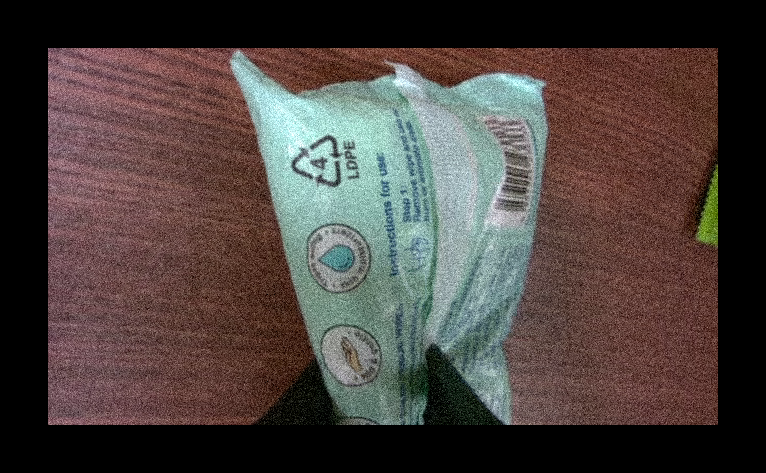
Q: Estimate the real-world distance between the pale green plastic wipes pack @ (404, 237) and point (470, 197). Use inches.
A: 0.8 inches
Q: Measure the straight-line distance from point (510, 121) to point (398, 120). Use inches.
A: 1.4 inches
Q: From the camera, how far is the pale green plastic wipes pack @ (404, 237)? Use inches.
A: 2.7 inches
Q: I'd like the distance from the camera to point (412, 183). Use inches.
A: 2.6 inches
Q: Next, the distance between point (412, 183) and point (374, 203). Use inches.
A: 0.4 inches
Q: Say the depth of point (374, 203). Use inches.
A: 2.6 inches
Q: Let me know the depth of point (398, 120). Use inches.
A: 2.7 inches
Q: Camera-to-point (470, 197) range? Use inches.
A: 3.0 inches
